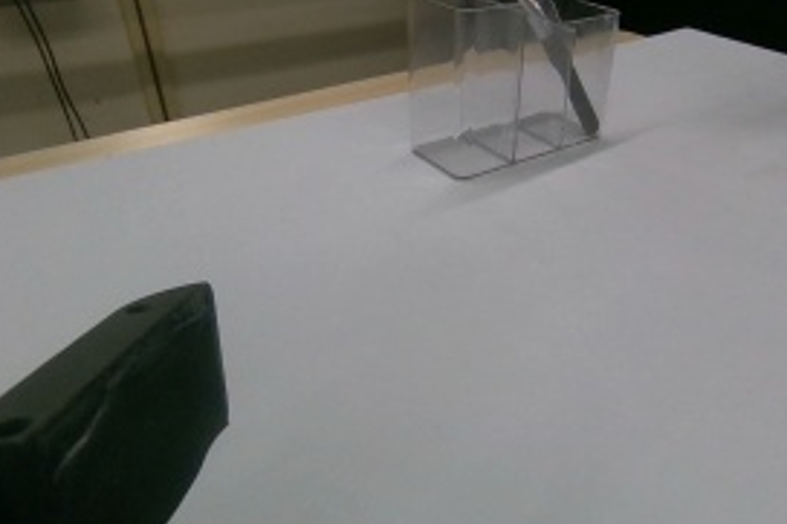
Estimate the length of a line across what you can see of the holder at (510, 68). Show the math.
Real size ≈ 13.0 cm
Edge pixels: (408, 80), (608, 69)
Size in pixels = sqrt((608 - 408)^2 + (80 - 69)^2) = 200 px
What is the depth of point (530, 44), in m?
0.36
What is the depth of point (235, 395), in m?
0.24
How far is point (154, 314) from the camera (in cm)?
8.0
